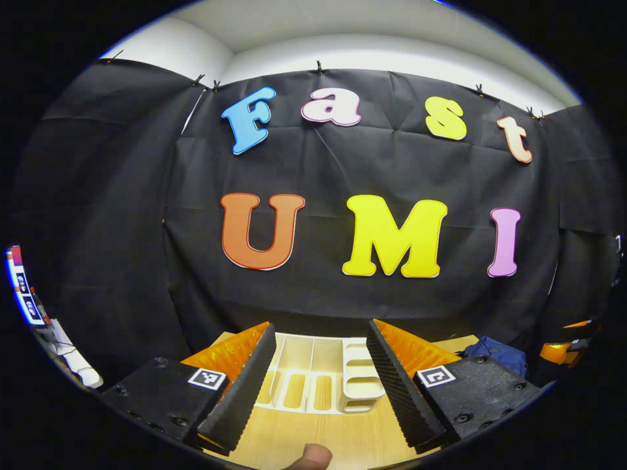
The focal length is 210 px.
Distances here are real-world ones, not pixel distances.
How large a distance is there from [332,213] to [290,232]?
0.15 metres

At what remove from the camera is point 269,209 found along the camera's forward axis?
655mm

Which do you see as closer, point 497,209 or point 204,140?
point 497,209

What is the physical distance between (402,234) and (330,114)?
0.54 m

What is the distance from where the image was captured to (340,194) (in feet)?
2.06

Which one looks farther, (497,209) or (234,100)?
(234,100)

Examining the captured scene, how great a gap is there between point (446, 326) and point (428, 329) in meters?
0.08

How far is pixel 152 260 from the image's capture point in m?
0.61

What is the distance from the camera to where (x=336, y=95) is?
623mm

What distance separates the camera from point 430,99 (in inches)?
21.85

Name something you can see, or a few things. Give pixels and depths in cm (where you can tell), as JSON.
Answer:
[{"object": "white bookshelf", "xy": [316, 385], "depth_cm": 42.2}, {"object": "blue schoolbag", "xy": [496, 352]}, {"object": "wooden table", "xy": [332, 437]}]

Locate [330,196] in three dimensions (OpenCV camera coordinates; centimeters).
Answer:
(5.2, -13.9, 63.4)

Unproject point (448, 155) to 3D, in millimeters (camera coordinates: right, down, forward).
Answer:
(478, -331, 571)

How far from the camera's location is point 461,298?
561 mm

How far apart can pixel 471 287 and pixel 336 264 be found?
1.658ft

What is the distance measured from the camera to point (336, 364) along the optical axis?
0.46 meters

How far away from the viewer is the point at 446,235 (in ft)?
1.91
